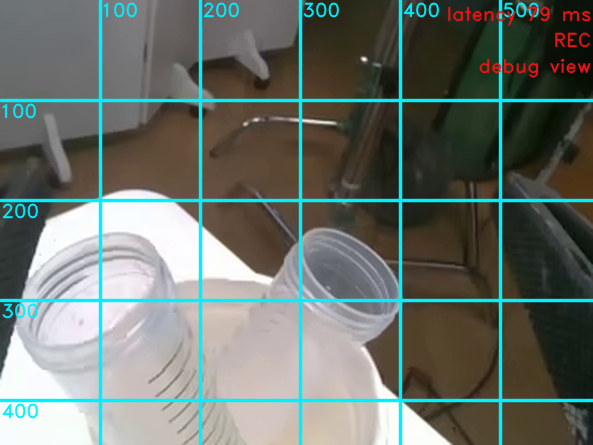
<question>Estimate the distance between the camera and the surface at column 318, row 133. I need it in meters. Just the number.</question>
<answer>1.70</answer>
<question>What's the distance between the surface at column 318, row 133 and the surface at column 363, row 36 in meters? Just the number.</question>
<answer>0.77</answer>
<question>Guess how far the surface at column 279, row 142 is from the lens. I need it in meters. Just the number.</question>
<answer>1.63</answer>
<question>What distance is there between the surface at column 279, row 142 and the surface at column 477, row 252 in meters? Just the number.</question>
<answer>0.59</answer>
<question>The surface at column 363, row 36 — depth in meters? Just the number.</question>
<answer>2.29</answer>
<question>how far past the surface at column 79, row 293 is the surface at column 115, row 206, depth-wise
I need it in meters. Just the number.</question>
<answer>0.18</answer>
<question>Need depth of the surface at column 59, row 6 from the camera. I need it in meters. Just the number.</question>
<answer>1.13</answer>
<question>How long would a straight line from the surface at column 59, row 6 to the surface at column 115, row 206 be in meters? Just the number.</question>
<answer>1.01</answer>
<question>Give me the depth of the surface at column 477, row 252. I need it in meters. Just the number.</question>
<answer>1.43</answer>
